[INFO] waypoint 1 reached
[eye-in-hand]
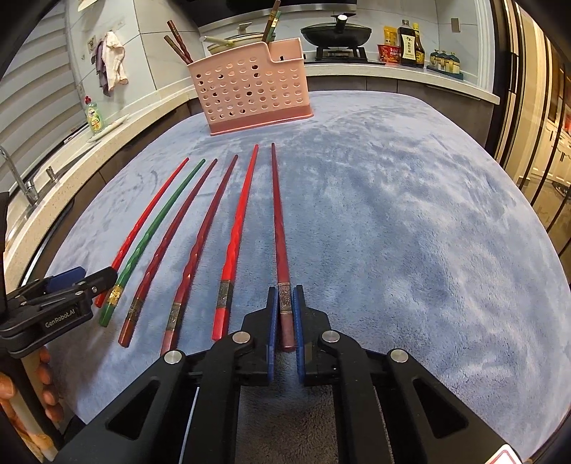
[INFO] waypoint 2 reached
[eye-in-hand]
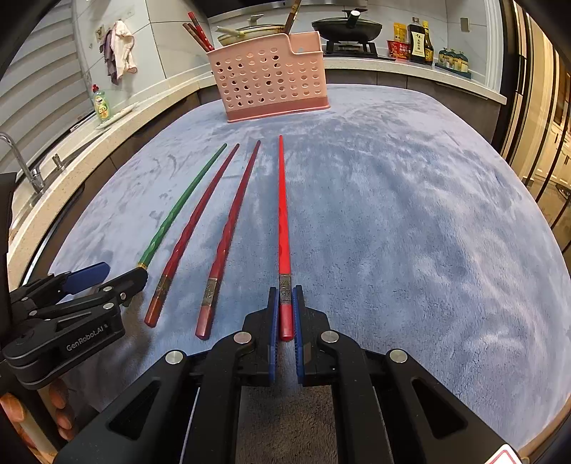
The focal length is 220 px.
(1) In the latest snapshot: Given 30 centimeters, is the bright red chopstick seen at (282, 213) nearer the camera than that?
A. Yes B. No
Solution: A
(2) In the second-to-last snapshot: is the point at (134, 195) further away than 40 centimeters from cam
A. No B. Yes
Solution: A
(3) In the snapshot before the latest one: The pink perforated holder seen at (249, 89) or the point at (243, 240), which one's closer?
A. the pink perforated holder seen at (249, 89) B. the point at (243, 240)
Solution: B
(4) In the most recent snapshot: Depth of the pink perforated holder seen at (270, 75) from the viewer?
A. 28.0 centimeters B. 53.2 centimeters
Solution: A
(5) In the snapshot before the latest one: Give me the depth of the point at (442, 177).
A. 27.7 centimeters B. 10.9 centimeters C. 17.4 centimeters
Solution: C
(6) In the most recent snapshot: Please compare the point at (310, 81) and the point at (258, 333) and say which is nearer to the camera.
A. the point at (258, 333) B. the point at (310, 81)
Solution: A
